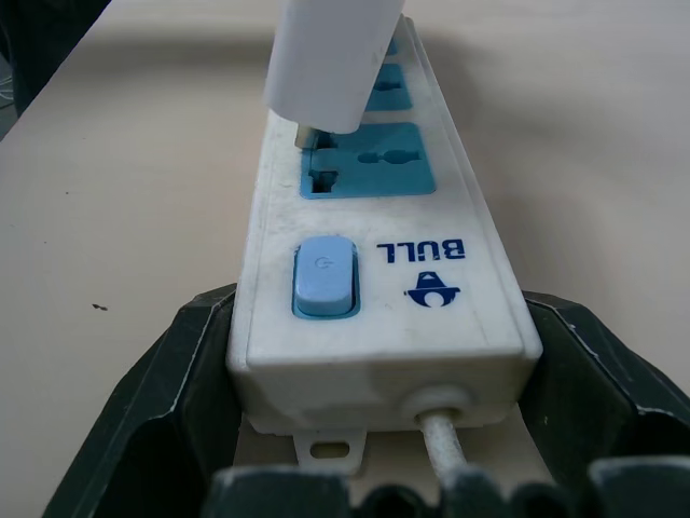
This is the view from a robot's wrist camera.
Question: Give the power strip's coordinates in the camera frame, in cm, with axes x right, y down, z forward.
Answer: (0.6, 1.1, 7.4)

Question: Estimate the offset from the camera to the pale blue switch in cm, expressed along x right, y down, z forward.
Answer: (-0.3, 0.2, 7.8)

